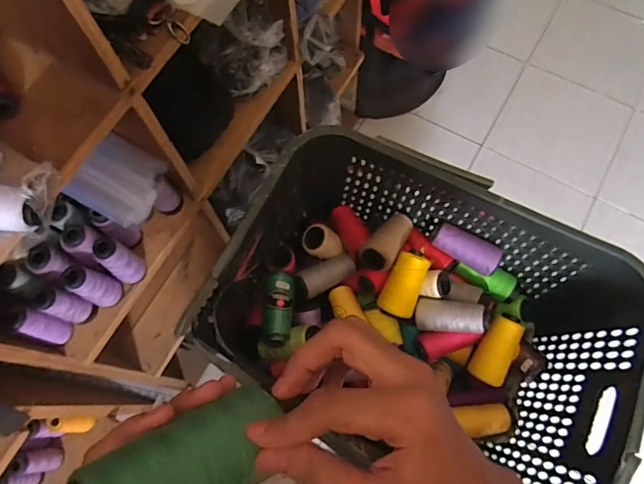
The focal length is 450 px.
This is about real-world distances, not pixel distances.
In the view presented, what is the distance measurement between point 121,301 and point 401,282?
454mm

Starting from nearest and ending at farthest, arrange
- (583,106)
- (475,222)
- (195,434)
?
1. (195,434)
2. (475,222)
3. (583,106)

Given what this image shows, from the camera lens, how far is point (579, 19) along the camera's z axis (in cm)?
159.5

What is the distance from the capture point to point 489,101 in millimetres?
1512

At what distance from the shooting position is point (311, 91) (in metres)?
1.106

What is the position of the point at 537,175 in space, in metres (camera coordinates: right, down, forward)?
(0.666, -0.207, 1.409)

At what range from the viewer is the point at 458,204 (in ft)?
2.308

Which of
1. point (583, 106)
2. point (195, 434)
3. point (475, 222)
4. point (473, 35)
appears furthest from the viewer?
point (583, 106)

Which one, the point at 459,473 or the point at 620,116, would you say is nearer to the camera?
the point at 459,473

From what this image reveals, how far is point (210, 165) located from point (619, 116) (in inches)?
52.78

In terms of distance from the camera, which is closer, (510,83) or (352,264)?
(352,264)

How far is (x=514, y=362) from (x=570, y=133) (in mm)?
1052

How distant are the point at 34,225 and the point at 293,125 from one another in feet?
2.244

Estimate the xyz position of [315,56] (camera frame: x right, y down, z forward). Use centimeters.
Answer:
(-1.3, -35.9, 88.0)

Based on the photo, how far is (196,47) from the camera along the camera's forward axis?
72.2cm

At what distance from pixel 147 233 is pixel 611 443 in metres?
0.731

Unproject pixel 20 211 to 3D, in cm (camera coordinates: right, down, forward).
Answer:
(-29.1, -2.9, 43.8)

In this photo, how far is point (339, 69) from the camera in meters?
1.185

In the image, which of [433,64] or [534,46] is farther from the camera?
[534,46]

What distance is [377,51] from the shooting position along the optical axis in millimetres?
1288

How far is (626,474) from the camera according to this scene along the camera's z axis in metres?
0.514

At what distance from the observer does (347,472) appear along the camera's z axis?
21.0 centimetres

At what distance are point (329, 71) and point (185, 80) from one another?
0.554 meters
